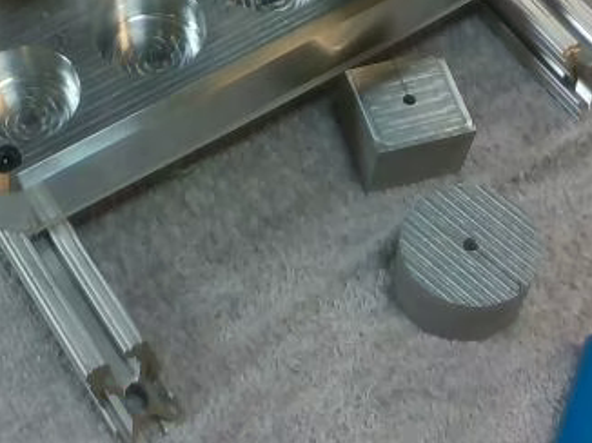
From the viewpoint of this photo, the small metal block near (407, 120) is 16.2 inches away.
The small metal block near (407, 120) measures 1.8 inches across.
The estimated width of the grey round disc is 1.8 inches.
